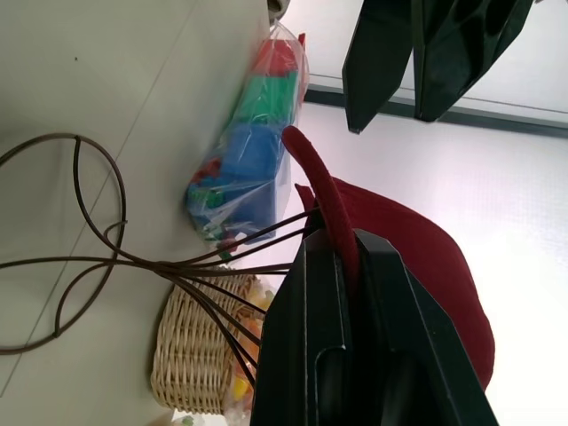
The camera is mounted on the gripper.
(1) Check whether point x=236, y=380 lies at a greater depth than point x=363, y=71. True or false?
Solution: true
(2) Which one's nearer, point x=214, y=139 or point x=371, y=52?
Solution: point x=371, y=52
(3) What's the depth to point x=273, y=150, in cm? Leave out the unit.
Solution: 37.2
(4) Can you tell if point x=509, y=25 is more than 5 cm away from the camera? True or false?
Solution: true
(5) What's the straight distance from point x=509, y=25 over to point x=371, y=52, in cm? Leave out the unit.
Solution: 5.8
(6) Camera distance of point x=29, y=15, in cm? Leave out the unit.
Solution: 12.9
